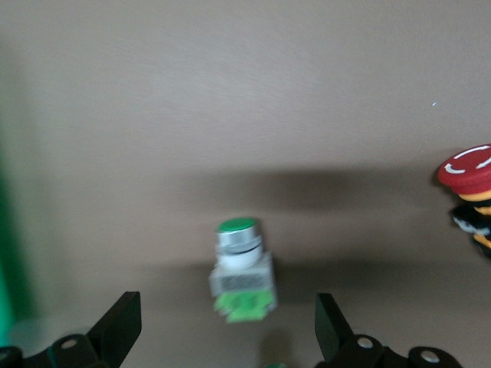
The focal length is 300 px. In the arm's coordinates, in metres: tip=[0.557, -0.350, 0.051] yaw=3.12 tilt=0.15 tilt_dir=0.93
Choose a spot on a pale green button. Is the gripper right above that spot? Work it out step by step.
Pale green button: pixel (242, 268)
Spot straight below the gripper: (236, 272)
Error right in the picture: about 0.003 m
Error up in the picture: about 0.002 m
Picture right, in the arm's axes = (cos(yaw), sin(yaw)) = (cos(3.12), sin(3.12)) = (-1.000, 0.022)
Picture up, in the arm's axes = (-sin(yaw), cos(yaw)) = (-0.022, -1.000)
Move = error right * picture right + error up * picture up = 0.003 * (-1.000, 0.022) + 0.002 * (-0.022, -1.000) = (-0.003, -0.002) m
Goal = tip + move = (0.557, -0.350) + (-0.003, -0.002) = (0.554, -0.352) m
Length of the move = sqrt((-0.003)^2 + (-0.002)^2) = 0.004 m
Lined up (within 0.02 m)? 0.004 < 0.02, so yes
